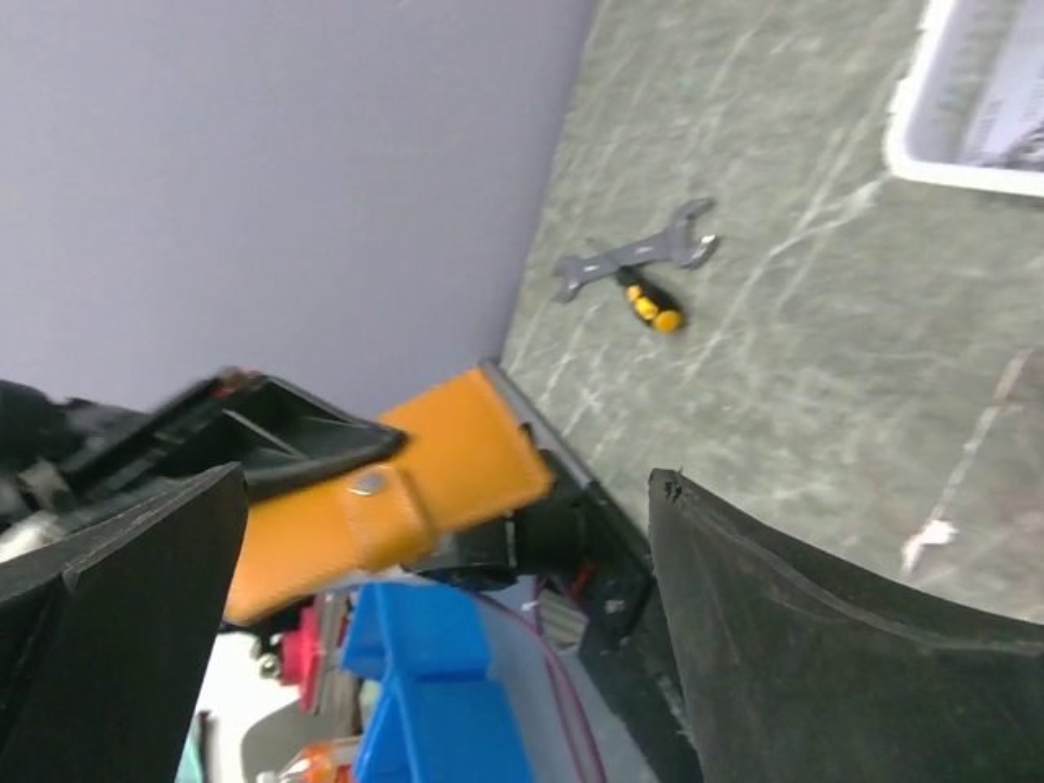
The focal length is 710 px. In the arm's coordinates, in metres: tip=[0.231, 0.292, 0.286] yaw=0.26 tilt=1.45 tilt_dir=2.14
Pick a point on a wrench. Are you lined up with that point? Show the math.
Wrench: pixel (666, 245)
Going straight down, the gripper lands: right of the picture
Error right in the picture ≈ -0.232 m
Error up in the picture ≈ 0.251 m
Picture right, in the arm's axes = (cos(yaw), sin(yaw)) = (cos(0.26), sin(0.26)) = (0.966, 0.257)
Picture up, in the arm's axes = (-sin(yaw), cos(yaw)) = (-0.257, 0.966)
Move = error right × picture right + error up × picture up = -0.232 × (0.966, 0.257) + 0.251 × (-0.257, 0.966) = (-0.289, 0.183) m
Goal = tip + move = (0.231, 0.292) + (-0.289, 0.183) = (-0.058, 0.475) m
Distance to move = √((-0.289)² + 0.183²) = 0.342 m
Lined up (within 0.02 m)? 0.342 ≥ 0.02, so no
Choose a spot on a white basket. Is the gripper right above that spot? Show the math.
White basket: pixel (933, 137)
Going straight down, the gripper lands: right of the picture
Error right in the picture ≈ -0.023 m
Error up in the picture ≈ 0.181 m
Picture right, in the arm's axes = (cos(yaw), sin(yaw)) = (cos(0.26), sin(0.26)) = (0.966, 0.257)
Picture up, in the arm's axes = (-sin(yaw), cos(yaw)) = (-0.257, 0.966)
Move = error right × picture right + error up × picture up = -0.023 × (0.966, 0.257) + 0.181 × (-0.257, 0.966) = (-0.069, 0.169) m
Goal = tip + move = (0.231, 0.292) + (-0.069, 0.169) = (0.162, 0.461) m
Distance to move = √((-0.069)² + 0.169²) = 0.183 m
Lined up (within 0.02 m)? 0.183 ≥ 0.02, so no
